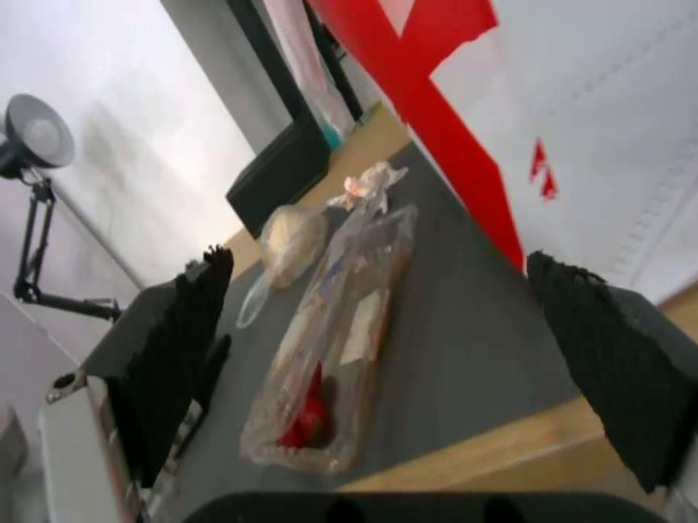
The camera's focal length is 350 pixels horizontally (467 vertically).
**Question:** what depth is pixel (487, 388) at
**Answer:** Its depth is about 8.5 in.

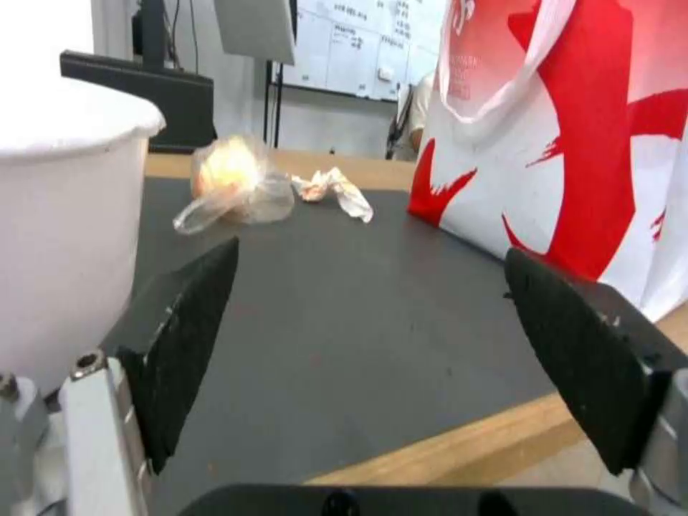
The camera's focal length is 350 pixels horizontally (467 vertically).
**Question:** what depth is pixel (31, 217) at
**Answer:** Its depth is about 4.8 in.

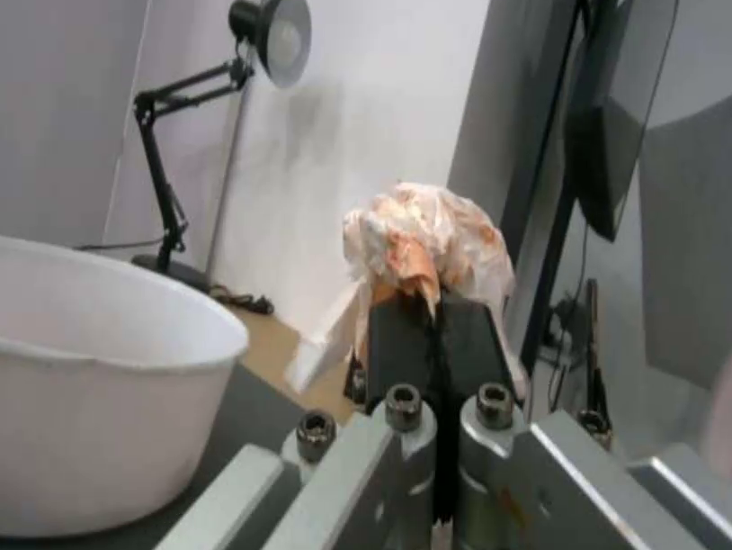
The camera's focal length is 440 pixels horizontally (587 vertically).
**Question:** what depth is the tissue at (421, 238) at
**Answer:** Its depth is about 5.4 in.

